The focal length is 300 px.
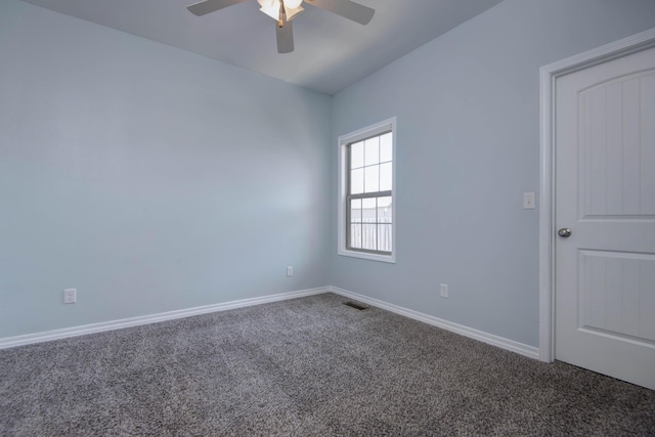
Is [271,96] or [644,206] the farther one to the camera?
[271,96]

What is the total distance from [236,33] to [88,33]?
49.4 inches

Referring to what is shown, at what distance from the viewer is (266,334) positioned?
2.56 meters

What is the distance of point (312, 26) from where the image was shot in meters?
2.58

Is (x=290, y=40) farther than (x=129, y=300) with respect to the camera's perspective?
No

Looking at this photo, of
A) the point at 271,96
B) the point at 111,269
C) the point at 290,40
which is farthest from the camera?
the point at 271,96

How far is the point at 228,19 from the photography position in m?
2.51

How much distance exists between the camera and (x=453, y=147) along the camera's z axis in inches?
103

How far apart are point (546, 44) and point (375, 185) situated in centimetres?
199

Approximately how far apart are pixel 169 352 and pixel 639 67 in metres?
3.55

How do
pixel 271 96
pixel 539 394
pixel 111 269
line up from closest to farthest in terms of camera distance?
pixel 539 394 → pixel 111 269 → pixel 271 96

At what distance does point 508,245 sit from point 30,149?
3.80 m

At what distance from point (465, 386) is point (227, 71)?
3.57 m

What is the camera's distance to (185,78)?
3.04 meters

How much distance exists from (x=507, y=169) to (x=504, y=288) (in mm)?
899

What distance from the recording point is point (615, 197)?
180 cm

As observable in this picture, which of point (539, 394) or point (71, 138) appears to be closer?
point (539, 394)

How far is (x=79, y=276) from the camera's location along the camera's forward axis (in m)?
2.55

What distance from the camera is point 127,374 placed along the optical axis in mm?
1898

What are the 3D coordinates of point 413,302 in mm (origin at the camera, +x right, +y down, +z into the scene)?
(852, 827, 2945)

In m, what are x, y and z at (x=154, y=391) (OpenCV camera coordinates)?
(-0.99, 0.99, 1.70)

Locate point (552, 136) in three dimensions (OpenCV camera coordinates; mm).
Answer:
(1525, -556, 2029)

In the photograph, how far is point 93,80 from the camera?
103 inches
